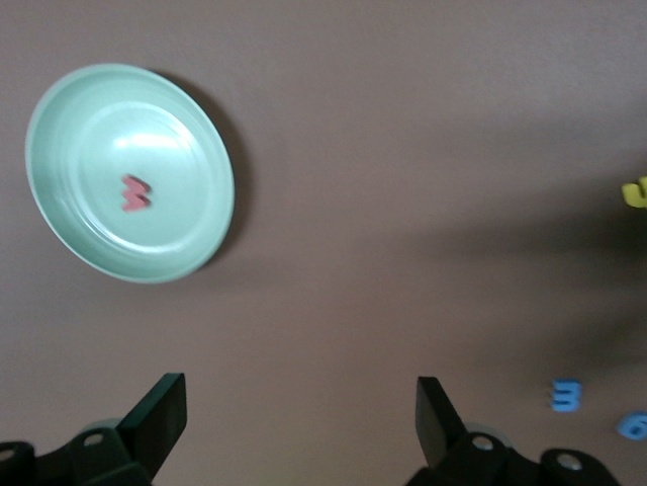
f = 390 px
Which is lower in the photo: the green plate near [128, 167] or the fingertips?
In the photo, the fingertips appear lower than the green plate near [128, 167].
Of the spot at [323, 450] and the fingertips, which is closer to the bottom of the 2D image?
The spot at [323, 450] is closer to the bottom edge than the fingertips.
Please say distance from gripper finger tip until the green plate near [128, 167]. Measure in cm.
I estimate 31.5 cm.
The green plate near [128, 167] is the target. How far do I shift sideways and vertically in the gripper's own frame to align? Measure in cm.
Shift 18.3 cm to the left and 12.0 cm up.
